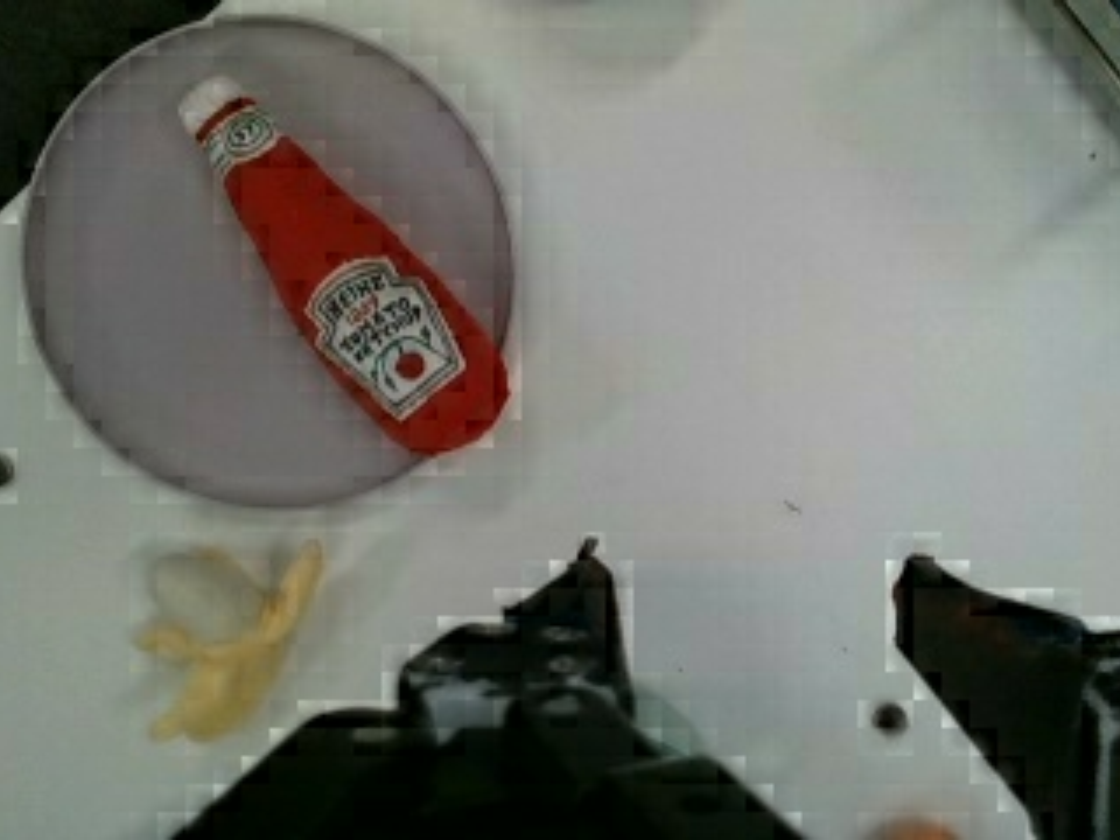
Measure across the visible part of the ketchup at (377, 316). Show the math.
Physical size ≈ 20.4 cm
Edges: (184, 102), (482, 432)
Apparent size = √((482 − 184)² + (432 − 102)²) = 445 px
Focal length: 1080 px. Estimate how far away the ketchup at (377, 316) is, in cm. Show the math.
Depth = focal length × physical size / apparent size = 1080 × 20.4 / 445 = 49.5 cm
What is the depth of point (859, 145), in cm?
53.7
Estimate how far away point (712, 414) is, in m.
0.542
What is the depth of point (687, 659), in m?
0.545
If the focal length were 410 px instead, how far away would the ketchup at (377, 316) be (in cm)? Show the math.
Depth = focal length × physical size / apparent size = 410 × 20.4 / 445 = 18.8 cm
